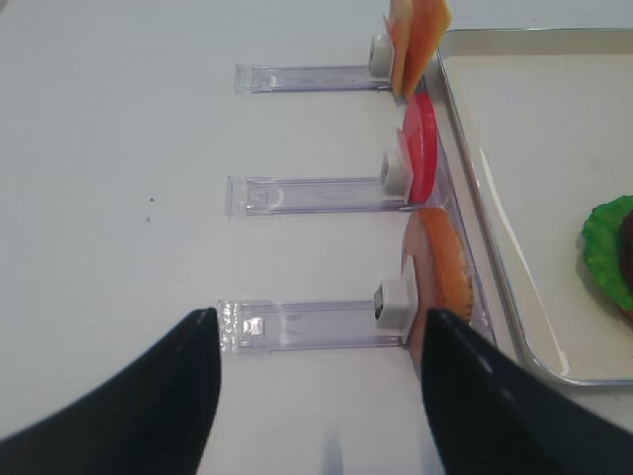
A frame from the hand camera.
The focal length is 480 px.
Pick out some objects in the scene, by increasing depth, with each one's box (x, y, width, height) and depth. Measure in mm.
clear plastic rail: [218, 300, 185, 54], 333 mm
red toy tomato slice: [403, 93, 35, 111], 349 mm
green toy lettuce: [582, 196, 51, 116], 352 mm
clear plastic rail: [226, 176, 182, 44], 400 mm
orange toy cheese slice: [403, 0, 49, 99], 409 mm
white tray: [439, 30, 194, 355], 459 mm
clear plastic rail: [234, 64, 157, 30], 489 mm

